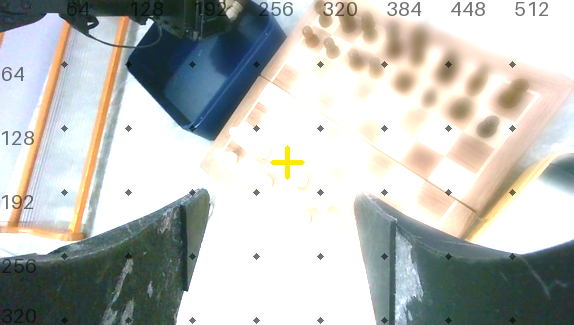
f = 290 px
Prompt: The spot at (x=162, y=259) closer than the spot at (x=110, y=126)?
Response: Yes

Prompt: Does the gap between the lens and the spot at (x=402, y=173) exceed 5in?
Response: Yes

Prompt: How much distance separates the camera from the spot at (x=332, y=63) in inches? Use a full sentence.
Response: The depth at the spot at (x=332, y=63) is 13.7in.

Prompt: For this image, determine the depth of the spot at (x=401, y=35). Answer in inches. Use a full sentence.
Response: By my estimate, the spot at (x=401, y=35) is 12.7in from the camera.

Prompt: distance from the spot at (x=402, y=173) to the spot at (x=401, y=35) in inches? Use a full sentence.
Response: The distance of the spot at (x=402, y=173) from the spot at (x=401, y=35) is about 6.1in.

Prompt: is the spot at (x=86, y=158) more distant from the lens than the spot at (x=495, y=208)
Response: Yes

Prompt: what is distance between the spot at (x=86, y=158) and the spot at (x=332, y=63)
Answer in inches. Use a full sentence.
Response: Between the spot at (x=86, y=158) and the spot at (x=332, y=63), the distance is 16.8in.

